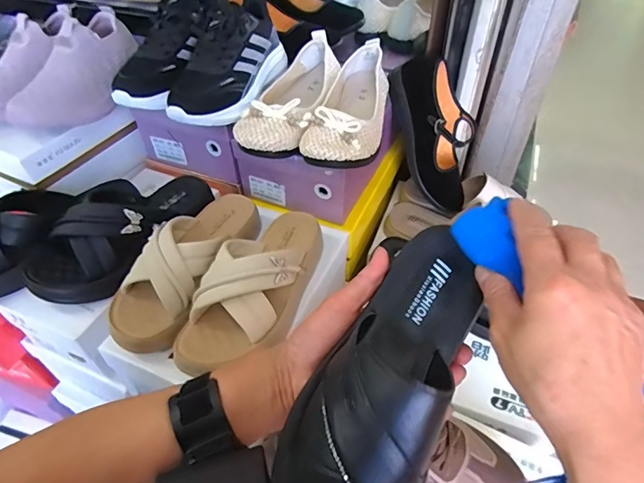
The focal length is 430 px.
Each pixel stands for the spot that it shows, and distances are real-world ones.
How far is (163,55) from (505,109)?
2.189ft

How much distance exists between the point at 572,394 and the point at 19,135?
66.4cm

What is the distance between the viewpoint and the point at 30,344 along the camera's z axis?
0.61 meters

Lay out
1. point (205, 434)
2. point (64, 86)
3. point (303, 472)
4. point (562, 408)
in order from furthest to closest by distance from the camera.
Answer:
point (64, 86) > point (205, 434) > point (303, 472) > point (562, 408)

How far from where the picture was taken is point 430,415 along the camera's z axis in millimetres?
234

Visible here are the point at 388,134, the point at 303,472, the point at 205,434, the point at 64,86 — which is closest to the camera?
the point at 303,472

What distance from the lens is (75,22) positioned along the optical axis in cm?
58.3

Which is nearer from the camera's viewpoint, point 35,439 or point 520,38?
point 35,439

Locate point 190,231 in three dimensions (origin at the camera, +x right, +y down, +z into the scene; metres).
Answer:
(-0.172, -0.013, 0.565)

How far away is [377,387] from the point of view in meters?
0.25

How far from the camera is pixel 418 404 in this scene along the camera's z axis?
0.23m

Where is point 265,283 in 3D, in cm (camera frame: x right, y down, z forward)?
(-5.9, 4.5, 45.6)

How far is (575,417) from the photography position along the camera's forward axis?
0.21 meters

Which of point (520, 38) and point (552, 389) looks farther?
point (520, 38)

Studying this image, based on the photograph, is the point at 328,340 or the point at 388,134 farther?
the point at 388,134

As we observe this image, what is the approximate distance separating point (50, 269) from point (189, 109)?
258 millimetres

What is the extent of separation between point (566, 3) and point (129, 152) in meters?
0.78

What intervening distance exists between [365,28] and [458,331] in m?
0.67

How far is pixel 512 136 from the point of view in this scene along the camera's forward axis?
0.93 m

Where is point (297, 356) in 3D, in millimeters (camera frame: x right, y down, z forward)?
(-18, 86, 320)

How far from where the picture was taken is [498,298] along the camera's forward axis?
10.72 inches

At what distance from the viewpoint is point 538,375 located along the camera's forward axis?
0.23 metres

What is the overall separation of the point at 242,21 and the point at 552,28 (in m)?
0.56
